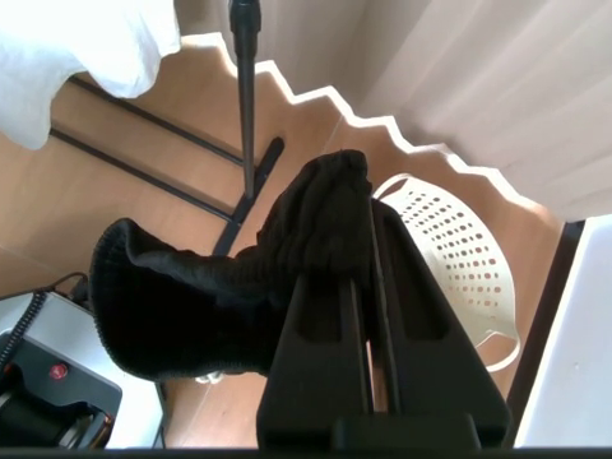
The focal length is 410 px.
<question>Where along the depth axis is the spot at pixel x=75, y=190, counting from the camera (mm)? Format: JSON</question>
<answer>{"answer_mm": 1116}</answer>
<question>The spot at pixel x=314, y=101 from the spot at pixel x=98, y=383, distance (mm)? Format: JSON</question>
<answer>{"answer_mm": 911}</answer>
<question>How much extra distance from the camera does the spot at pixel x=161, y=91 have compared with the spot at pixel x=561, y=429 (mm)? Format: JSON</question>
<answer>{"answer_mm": 182}</answer>
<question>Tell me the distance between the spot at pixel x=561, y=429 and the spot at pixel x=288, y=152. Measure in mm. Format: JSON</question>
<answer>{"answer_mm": 1035}</answer>
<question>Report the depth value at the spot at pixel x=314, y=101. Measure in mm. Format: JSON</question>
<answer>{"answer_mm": 1221}</answer>
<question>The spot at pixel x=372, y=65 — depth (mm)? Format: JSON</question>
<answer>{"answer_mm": 990}</answer>
